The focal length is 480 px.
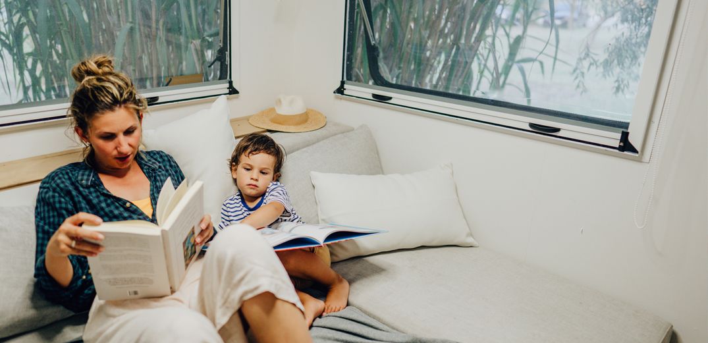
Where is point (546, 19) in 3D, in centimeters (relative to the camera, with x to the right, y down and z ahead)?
(70, -55, 175)

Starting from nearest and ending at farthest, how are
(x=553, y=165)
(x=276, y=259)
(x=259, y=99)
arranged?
(x=276, y=259) < (x=553, y=165) < (x=259, y=99)

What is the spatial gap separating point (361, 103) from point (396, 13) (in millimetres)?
443

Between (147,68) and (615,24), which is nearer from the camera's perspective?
(615,24)

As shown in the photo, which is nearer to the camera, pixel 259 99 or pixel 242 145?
pixel 242 145

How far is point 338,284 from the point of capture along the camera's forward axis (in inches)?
64.6

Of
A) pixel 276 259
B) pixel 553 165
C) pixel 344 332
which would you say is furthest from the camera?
pixel 553 165

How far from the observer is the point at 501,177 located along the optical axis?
1936 millimetres

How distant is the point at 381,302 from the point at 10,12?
4.92ft

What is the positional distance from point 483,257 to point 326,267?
2.25ft

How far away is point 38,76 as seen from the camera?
1.63m

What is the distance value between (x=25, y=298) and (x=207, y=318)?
49cm

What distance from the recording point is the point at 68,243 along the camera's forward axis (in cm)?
104

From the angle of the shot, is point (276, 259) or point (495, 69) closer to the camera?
point (276, 259)

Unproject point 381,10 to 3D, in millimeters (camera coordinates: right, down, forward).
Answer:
(123, -735, 2197)

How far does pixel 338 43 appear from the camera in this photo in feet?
7.62

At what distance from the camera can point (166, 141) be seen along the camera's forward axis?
1.67 metres

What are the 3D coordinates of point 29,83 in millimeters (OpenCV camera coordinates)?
(-1089, -297, 1615)

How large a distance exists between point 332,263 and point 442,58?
0.98 metres

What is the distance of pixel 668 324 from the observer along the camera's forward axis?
1.63 metres

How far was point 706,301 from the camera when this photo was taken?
1.60m

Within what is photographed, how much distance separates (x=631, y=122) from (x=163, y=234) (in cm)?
149

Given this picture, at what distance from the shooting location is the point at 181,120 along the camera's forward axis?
1758 millimetres
